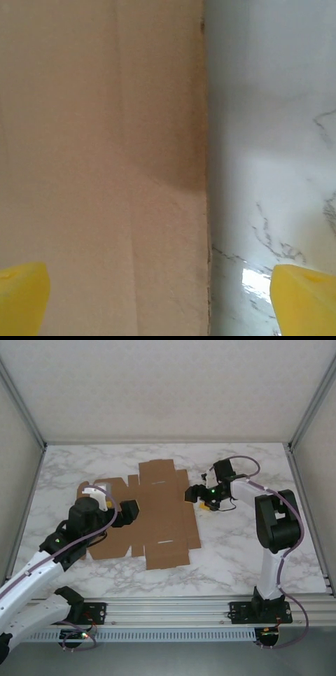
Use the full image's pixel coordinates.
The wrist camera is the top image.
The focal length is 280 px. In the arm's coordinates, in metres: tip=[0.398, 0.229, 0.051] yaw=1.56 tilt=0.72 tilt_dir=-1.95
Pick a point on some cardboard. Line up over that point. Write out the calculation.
Cardboard: pixel (75, 161)
Spot straight below the gripper: (211, 241)
Offset right in the picture ≈ -0.094 m
Offset up in the picture ≈ 0.026 m
Picture right, in the arm's axes = (cos(yaw), sin(yaw)) = (cos(1.56), sin(1.56)) = (0.011, 1.000)
Picture up, in the arm's axes = (-sin(yaw), cos(yaw)) = (-1.000, 0.011)
Move = offset right * picture right + offset up * picture up = -0.094 * (0.011, 1.000) + 0.026 * (-1.000, 0.011) = (-0.027, -0.094) m
New position = tip + move = (0.398, 0.229) + (-0.027, -0.094) = (0.371, 0.135) m
Distance to move = sqrt((-0.027)^2 + (-0.094)^2) = 0.098 m
Lined up before moving (within 0.02 m)? 0.098 >= 0.02, so no
